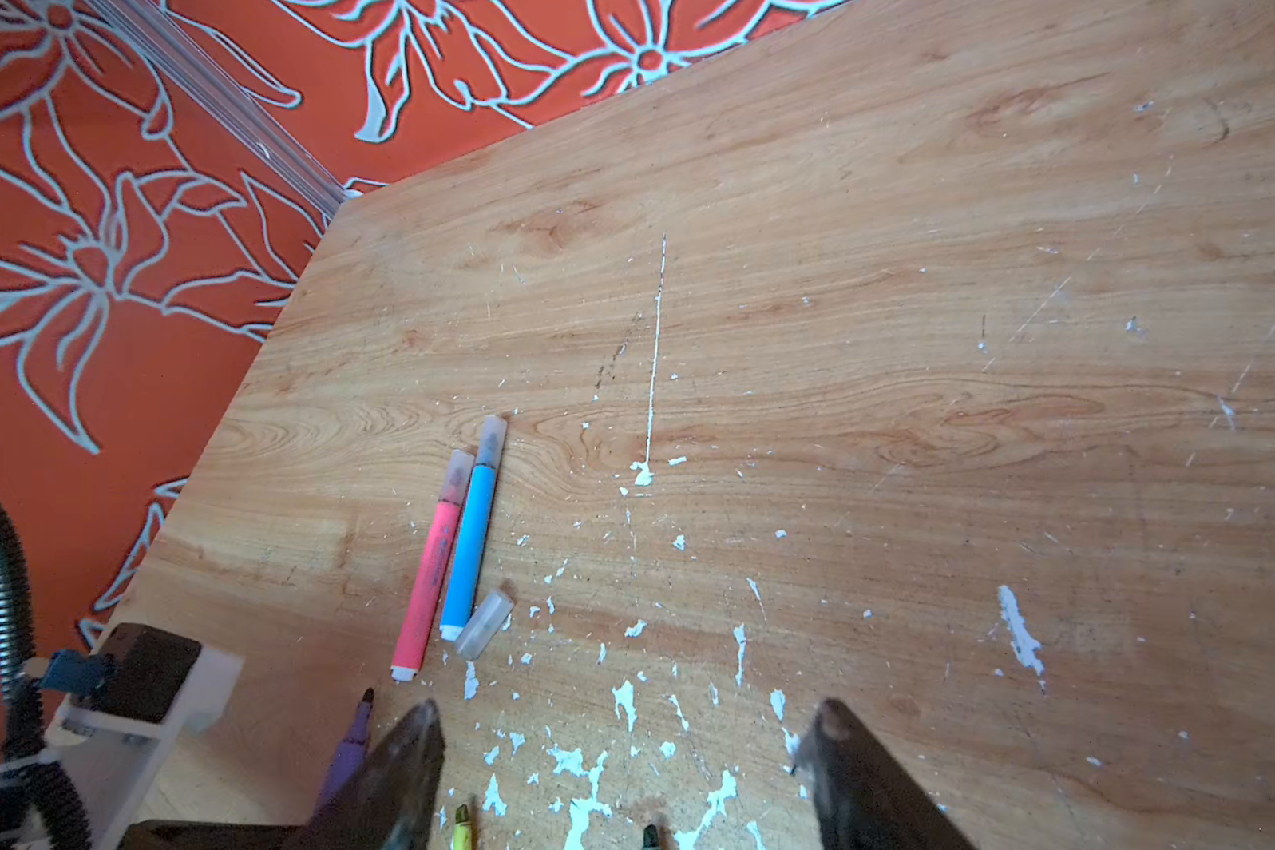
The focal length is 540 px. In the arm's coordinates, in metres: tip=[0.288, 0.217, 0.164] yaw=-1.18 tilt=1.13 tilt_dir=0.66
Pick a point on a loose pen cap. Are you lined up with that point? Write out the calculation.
Loose pen cap: at (485, 622)
Going straight down, the gripper lands at: (817, 769)
Offset right in the picture ≈ -0.163 m
Offset up in the picture ≈ 0.069 m
Picture right, in the arm's axes = (cos(yaw), sin(yaw)) = (cos(-1.18), sin(-1.18)) = (0.381, -0.925)
Picture up, in the arm's axes = (-sin(yaw), cos(yaw)) = (0.925, 0.381)
Move = offset right × picture right + offset up × picture up = -0.163 × (0.381, -0.925) + 0.069 × (0.925, 0.381) = (0.002, 0.177) m
New position = tip + move = (0.288, 0.217) + (0.002, 0.177) = (0.290, 0.394) m
Length of the move = √(0.002² + 0.177²) = 0.177 m
Lined up (within 0.02 m)? 0.177 ≥ 0.02, so no
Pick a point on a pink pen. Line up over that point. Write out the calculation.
Pink pen: at (429, 572)
Going straight down, the gripper lands at: (817, 769)
Offset right in the picture ≈ -0.211 m
Offset up in the picture ≈ 0.103 m
Picture right, in the arm's axes = (cos(yaw), sin(yaw)) = (cos(-1.18), sin(-1.18)) = (0.381, -0.925)
Picture up, in the arm's axes = (-sin(yaw), cos(yaw)) = (0.925, 0.381)
Move = offset right × picture right + offset up × picture up = -0.211 × (0.381, -0.925) + 0.103 × (0.925, 0.381) = (0.015, 0.234) m
New position = tip + move = (0.288, 0.217) + (0.015, 0.234) = (0.303, 0.451) m
Length of the move = √(0.015² + 0.234²) = 0.234 m
Lined up before the move (within 0.02 m)? 0.234 ≥ 0.02, so no
